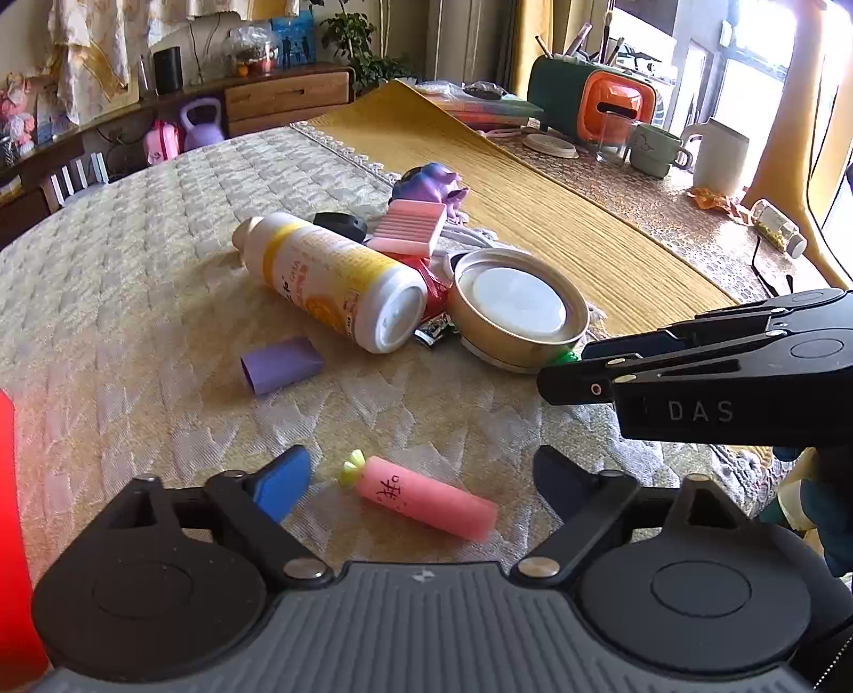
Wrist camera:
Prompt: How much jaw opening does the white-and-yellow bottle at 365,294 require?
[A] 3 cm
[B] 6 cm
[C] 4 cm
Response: [C] 4 cm

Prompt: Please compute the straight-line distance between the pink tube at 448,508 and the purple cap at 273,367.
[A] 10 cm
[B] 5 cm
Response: [A] 10 cm

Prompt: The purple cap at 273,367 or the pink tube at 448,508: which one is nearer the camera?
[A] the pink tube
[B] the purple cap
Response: [A] the pink tube

